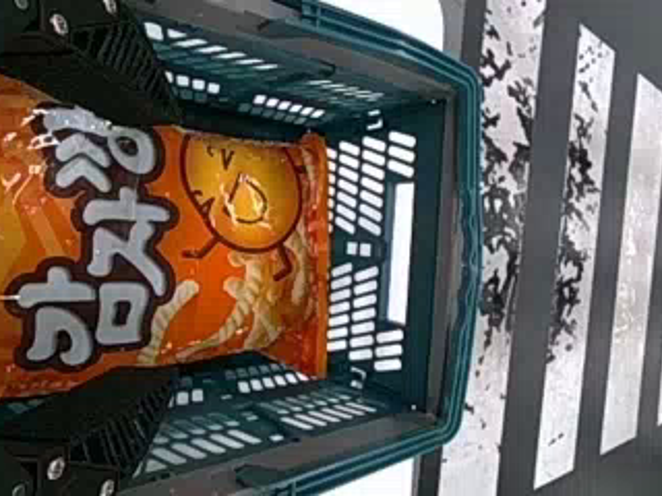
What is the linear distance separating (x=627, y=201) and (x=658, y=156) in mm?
548

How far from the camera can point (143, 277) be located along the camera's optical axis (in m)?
0.201

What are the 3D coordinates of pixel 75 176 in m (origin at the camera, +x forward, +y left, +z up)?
(0.183, 0.103, 0.029)

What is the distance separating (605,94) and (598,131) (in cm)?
20.3

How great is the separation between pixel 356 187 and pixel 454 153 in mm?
88

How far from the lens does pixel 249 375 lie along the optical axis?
12.01 inches

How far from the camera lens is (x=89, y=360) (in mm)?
193

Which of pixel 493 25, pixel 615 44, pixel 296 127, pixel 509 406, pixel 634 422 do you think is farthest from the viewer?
pixel 634 422

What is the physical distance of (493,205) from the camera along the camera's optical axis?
1748 millimetres

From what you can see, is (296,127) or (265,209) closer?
(265,209)

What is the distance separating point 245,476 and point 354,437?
0.222ft

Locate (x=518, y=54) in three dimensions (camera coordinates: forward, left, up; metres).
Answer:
(1.784, -0.760, 0.786)

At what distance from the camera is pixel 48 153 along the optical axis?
179mm

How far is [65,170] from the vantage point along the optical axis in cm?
18.1

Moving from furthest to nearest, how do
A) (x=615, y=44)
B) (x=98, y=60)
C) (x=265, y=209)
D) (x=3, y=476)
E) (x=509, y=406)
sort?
1. (x=615, y=44)
2. (x=509, y=406)
3. (x=265, y=209)
4. (x=98, y=60)
5. (x=3, y=476)

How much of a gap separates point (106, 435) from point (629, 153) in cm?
302.5

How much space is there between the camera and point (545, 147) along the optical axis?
1.950 meters

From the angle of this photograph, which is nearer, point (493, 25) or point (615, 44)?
point (493, 25)

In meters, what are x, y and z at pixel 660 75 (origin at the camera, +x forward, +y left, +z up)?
(2.702, -2.054, 1.078)

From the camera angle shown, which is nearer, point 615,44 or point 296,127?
point 296,127

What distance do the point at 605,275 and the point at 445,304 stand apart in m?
2.572

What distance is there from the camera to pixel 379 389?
0.967 ft

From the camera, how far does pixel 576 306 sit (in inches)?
87.34
